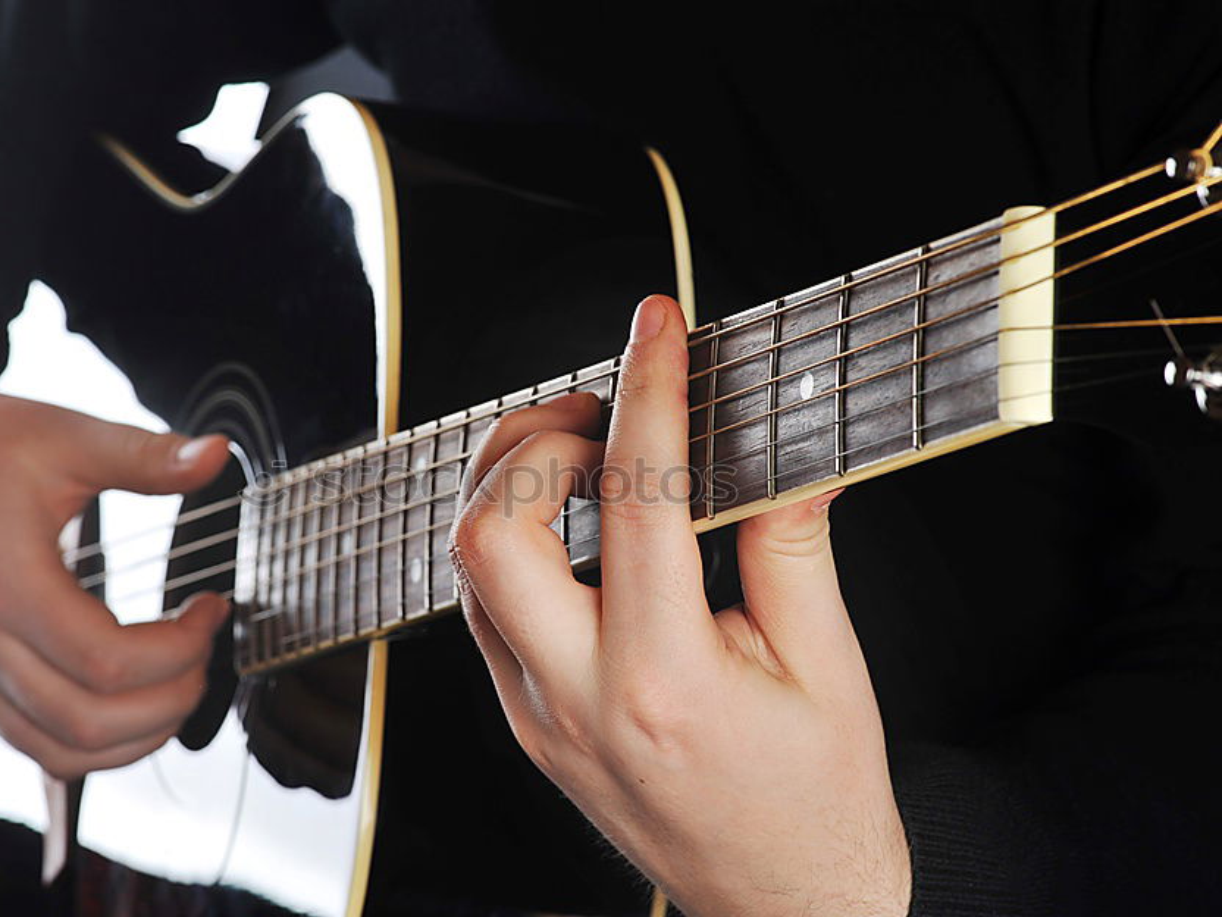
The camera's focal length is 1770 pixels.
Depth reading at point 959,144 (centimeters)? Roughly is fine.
98
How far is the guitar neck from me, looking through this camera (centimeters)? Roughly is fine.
79
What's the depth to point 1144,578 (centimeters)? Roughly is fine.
95
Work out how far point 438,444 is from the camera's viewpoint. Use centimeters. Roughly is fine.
93
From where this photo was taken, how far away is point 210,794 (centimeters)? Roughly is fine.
110
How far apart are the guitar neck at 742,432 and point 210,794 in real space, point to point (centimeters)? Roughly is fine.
47
